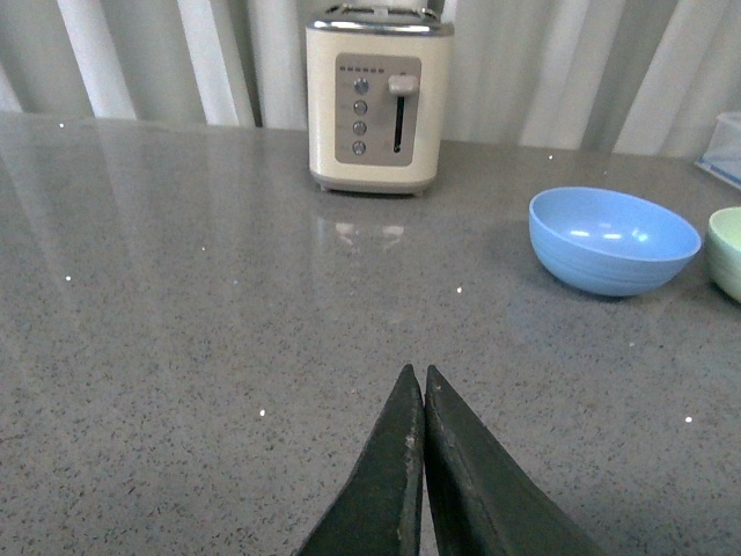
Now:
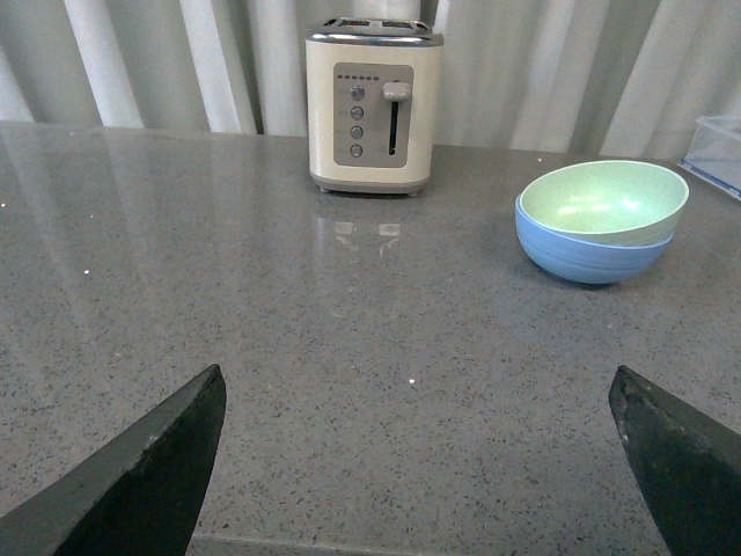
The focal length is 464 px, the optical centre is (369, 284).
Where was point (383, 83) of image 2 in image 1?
[389, 76]
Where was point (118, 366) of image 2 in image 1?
[97, 388]
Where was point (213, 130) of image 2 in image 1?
[209, 122]
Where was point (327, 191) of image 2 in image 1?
[327, 190]
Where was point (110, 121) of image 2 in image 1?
[102, 111]
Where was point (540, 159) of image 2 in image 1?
[550, 156]
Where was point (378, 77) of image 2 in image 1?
[383, 69]
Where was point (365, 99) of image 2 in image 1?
[369, 92]
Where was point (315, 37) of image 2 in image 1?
[316, 26]
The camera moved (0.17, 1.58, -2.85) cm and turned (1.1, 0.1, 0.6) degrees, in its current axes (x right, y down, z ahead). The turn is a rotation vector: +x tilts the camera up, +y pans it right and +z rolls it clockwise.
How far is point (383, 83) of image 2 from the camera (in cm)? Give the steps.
Match in image 1: (389, 76)
Lens distortion: small
With the camera's turn undone = (389, 76) rotated by (-1.1, -0.1, -0.6) degrees = (386, 86)
Disparity in x = 386 - 383 = 3 px, too small to triangulate
Estimated depth ≈ 49.0 cm
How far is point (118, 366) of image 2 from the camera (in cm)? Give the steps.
Match in image 1: (97, 388)
Lens distortion: small
With the camera's turn undone = (97, 388) rotated by (-1.1, -0.1, -0.6) degrees = (96, 400)
Disparity in y = 400 - 366 = 34 px
Pixels from centre = 400 - 284 = 116 px
Depth = (focal length × move down - pixels from centre × move ahead) / disparity = (464 × 1.58 - 116 × (-2.85)) / 34 = (733.12 - (-330.6)) / 34 = 1063.72 / 34 = 31.3 cm
